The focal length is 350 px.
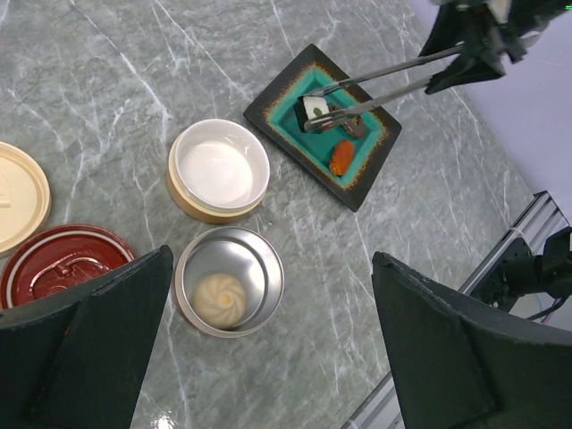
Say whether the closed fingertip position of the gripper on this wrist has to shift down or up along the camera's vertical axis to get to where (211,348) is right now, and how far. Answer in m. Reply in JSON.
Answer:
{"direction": "down", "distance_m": 0.126}

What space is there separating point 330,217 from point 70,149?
33.1cm

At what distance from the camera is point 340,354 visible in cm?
44.4

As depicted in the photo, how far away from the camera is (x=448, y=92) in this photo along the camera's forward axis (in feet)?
2.38

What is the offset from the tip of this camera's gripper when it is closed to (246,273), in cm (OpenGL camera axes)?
(-3.8, -4.7, -25.2)

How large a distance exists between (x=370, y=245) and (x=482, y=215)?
0.28 meters

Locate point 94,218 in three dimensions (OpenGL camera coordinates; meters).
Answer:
(-0.202, -0.002, -0.368)

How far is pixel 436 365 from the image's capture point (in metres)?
0.09

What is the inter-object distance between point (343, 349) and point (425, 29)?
70.3 centimetres

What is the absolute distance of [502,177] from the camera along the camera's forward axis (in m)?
0.72

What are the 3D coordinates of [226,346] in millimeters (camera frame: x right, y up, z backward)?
(-65, -144, -388)

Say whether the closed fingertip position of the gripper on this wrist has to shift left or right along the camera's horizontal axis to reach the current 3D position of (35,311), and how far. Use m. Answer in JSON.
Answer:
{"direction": "left", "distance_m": 0.052}

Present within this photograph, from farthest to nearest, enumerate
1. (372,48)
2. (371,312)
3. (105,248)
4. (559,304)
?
(372,48) → (559,304) → (371,312) → (105,248)

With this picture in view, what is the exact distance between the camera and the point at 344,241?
1.636 feet

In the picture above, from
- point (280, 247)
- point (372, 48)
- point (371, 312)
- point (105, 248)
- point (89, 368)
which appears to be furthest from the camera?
point (372, 48)

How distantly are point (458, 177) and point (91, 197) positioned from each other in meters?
0.61

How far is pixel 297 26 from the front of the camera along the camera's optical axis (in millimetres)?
587

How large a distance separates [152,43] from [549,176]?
82.9 cm

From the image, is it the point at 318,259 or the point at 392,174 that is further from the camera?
the point at 392,174

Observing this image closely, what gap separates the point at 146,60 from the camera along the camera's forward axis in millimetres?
448

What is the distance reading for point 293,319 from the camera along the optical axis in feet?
1.42

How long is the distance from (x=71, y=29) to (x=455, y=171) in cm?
64.4

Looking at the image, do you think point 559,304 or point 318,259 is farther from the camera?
point 559,304

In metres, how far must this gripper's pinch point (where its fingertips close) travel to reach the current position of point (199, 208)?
0.25

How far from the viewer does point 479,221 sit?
2.122ft

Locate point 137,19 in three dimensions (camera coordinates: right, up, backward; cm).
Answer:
(-19.6, 26.3, -46.0)

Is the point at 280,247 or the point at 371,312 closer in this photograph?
the point at 280,247
